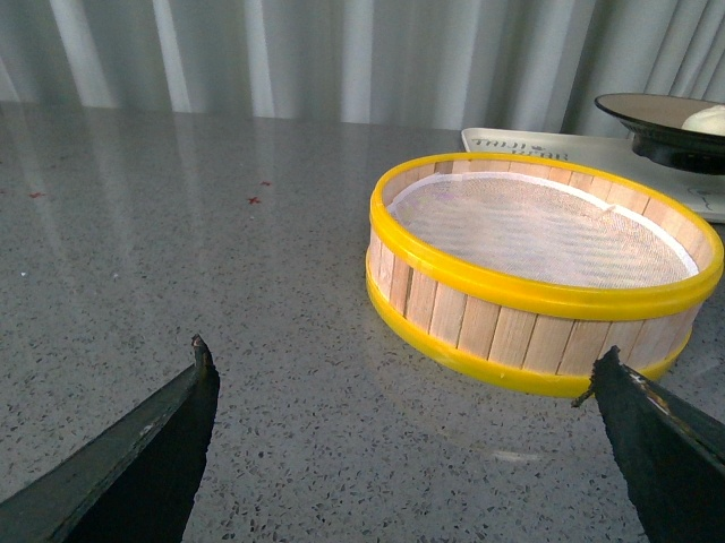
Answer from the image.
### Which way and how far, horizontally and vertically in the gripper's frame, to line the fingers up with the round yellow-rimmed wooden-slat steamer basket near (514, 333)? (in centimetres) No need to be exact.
7 cm to the right, 7 cm down.

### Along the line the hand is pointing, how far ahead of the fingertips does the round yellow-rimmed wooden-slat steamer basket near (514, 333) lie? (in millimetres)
About 105 mm.

